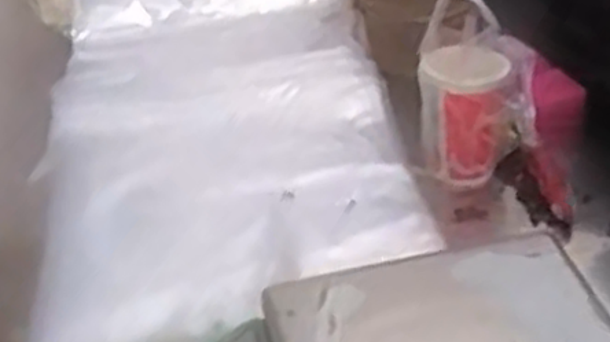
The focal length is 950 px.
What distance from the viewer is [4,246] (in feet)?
5.370

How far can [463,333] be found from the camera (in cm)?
64.6

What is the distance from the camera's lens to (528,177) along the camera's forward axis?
93.7 centimetres

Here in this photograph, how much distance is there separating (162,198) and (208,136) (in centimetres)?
10.8

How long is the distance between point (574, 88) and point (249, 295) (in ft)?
1.357

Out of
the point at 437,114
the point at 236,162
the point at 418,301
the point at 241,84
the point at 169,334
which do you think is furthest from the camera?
the point at 241,84

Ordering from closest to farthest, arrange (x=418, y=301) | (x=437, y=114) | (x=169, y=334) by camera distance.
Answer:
1. (x=418, y=301)
2. (x=169, y=334)
3. (x=437, y=114)

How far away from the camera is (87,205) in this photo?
38.83 inches

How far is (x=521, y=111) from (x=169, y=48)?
50.6 cm

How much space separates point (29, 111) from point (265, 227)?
815 millimetres

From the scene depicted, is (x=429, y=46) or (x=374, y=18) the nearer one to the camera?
(x=429, y=46)

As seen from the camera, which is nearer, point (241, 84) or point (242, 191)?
point (242, 191)

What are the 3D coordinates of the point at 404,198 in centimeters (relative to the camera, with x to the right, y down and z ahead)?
(9.7, 2.7, 91.9)

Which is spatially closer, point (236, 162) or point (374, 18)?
point (236, 162)

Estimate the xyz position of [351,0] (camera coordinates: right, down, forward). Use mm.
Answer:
(61, -224, 1259)

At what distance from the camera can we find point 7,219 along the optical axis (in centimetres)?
163.2

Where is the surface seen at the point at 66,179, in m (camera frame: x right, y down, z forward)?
(-0.255, 0.009, 1.022)

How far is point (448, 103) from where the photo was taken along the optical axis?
2.928 feet

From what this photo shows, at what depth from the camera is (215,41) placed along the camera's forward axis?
1.251 metres

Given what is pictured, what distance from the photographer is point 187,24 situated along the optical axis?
1292mm

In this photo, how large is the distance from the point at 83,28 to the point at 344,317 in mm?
740

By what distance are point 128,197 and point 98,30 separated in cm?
36.6

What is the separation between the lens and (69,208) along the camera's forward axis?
3.217 ft
